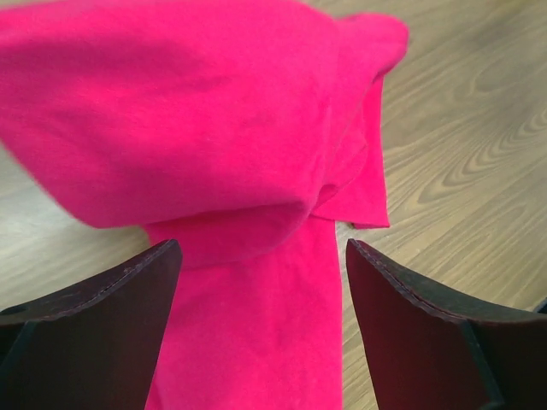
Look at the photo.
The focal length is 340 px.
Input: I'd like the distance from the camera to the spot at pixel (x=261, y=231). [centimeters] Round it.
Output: 19
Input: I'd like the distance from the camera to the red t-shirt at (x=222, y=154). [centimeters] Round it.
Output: 14
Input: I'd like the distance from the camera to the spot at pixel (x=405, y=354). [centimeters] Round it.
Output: 9
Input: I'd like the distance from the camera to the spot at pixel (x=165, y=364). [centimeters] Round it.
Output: 20
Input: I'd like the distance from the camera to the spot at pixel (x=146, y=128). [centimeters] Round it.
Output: 13
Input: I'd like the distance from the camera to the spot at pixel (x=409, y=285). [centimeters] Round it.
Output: 9
